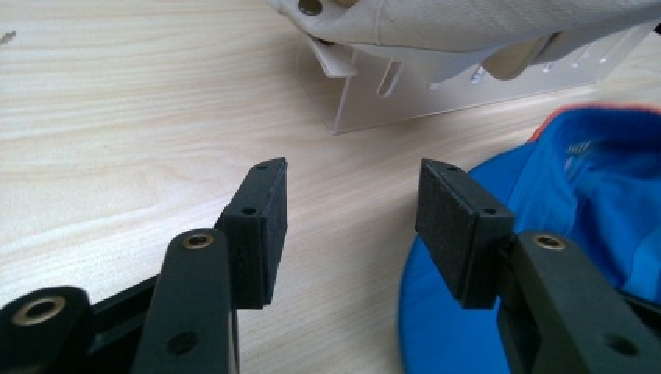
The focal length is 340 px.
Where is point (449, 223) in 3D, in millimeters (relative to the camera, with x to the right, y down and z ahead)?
(31, 9, 87)

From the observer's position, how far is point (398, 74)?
194 millimetres

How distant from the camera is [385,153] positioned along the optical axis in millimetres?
217

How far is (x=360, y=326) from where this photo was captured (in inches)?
5.94

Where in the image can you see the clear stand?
[437, 97]

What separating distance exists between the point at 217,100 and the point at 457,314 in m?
0.182

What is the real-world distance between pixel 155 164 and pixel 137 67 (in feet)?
0.276

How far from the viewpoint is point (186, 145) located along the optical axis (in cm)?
19.0

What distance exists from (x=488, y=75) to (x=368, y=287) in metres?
0.172

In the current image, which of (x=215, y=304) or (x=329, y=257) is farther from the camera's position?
(x=329, y=257)

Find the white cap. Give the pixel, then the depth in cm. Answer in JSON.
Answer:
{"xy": [468, 24], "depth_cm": 11.0}

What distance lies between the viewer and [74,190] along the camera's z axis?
0.530 ft

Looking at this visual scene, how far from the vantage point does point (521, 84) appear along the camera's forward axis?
0.265 meters

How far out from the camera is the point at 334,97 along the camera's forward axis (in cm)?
23.6

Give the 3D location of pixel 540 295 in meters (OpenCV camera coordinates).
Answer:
(0.036, 0.019, 0.058)

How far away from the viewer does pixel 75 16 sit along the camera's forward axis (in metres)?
0.239

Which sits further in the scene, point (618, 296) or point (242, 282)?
point (242, 282)

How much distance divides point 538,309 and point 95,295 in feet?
0.510

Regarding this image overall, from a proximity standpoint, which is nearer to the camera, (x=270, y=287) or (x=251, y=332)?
(x=270, y=287)
